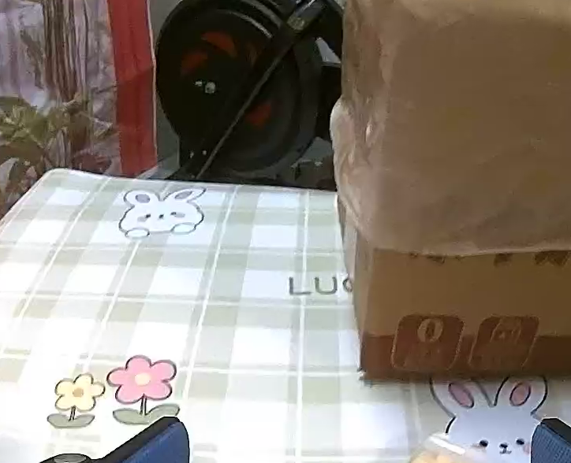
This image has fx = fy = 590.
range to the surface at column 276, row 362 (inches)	14.2
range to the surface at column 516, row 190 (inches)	10.5
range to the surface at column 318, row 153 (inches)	58.1
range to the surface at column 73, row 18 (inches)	37.8
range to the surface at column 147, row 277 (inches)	17.2
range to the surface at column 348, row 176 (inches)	13.4
